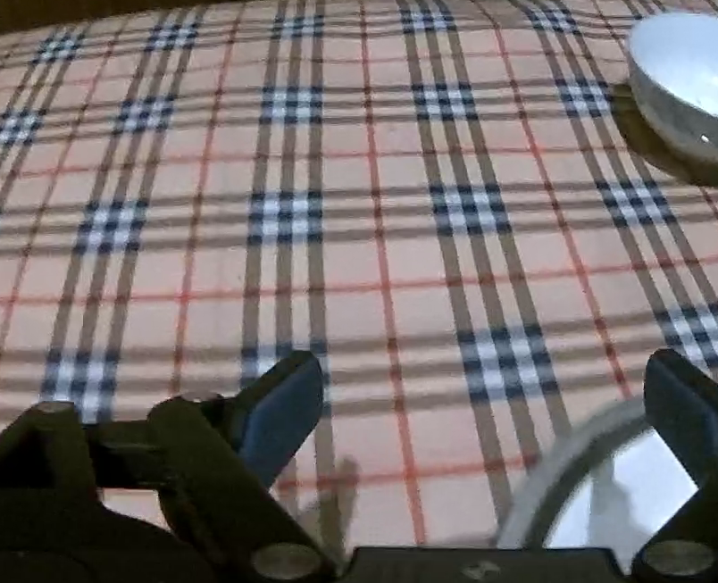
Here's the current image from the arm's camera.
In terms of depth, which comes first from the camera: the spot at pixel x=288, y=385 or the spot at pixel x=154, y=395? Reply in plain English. The spot at pixel x=288, y=385 is the nearer one.
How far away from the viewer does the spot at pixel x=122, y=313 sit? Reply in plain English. Roughly 318mm from the viewpoint.
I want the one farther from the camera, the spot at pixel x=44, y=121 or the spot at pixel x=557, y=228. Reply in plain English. The spot at pixel x=44, y=121 is more distant.
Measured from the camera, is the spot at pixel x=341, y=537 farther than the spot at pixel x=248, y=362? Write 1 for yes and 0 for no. 0
